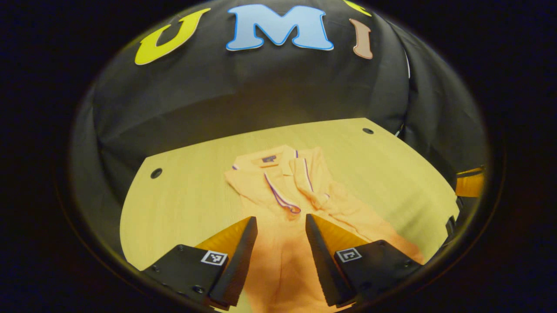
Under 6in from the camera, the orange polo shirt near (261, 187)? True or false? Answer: False.
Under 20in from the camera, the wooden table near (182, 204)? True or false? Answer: True.
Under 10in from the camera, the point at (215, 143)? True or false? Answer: False.
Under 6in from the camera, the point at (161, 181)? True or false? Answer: False.
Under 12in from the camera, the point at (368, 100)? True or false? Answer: False.
